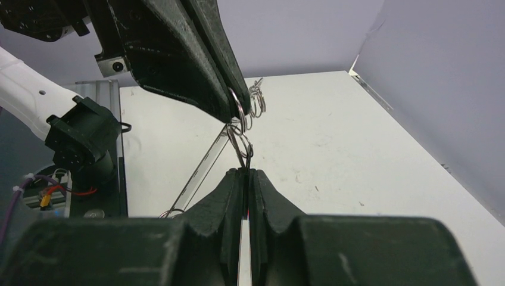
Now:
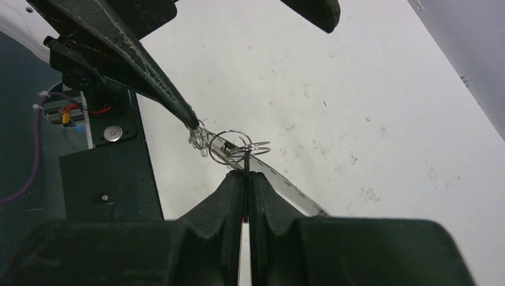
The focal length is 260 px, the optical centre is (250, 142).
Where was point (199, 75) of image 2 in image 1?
[191, 162]
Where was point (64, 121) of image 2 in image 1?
[42, 204]
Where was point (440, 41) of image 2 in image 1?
[414, 134]
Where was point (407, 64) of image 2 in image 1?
[389, 152]
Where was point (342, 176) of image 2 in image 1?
hidden
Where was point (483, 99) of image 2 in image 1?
[468, 184]
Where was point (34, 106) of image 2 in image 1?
[14, 189]
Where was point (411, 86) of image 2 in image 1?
[397, 172]
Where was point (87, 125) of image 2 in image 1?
[67, 208]
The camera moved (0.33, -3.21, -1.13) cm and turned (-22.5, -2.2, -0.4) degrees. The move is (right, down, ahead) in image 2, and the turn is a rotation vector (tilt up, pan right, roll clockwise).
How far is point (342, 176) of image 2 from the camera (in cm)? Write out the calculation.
Same point in image 1: hidden, so can't triangulate
Depth by eye ≈ 46.9 cm
